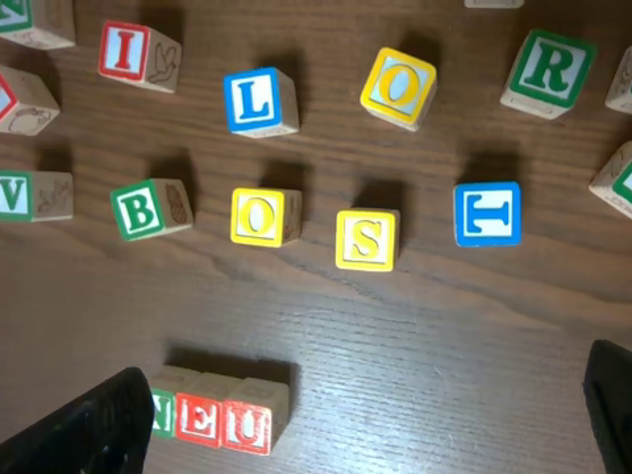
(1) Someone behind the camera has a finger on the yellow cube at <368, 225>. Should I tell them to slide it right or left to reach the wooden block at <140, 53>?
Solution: left
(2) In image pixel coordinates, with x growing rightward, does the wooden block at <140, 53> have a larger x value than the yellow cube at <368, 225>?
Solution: no
